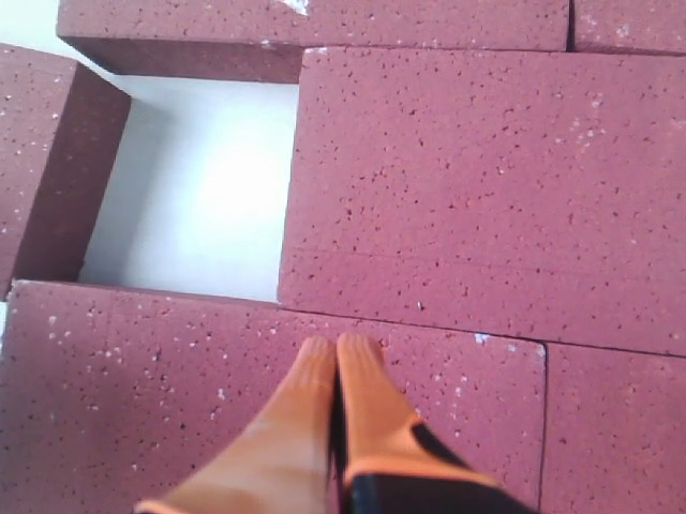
1. What's the depth to the spot at (130, 262)?
28.7 centimetres.
2. What depth does the camera see the spot at (442, 329) at?
21.5 centimetres.
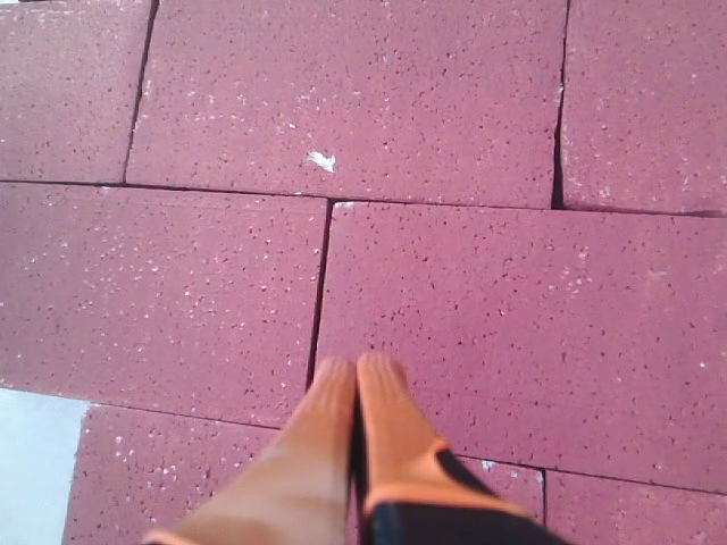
3. What's the depth to the spot at (444, 32)?
29.9 centimetres.
4. What depth does the camera see the spot at (39, 107) at?
34.6 centimetres.
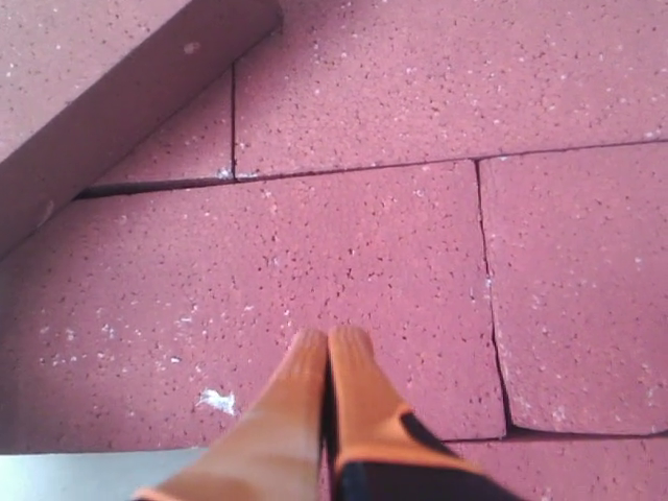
5. What's the depth to the spot at (336, 135)?
23.2 centimetres.
6. What depth does the camera see the spot at (269, 261) at?
22.8 centimetres.
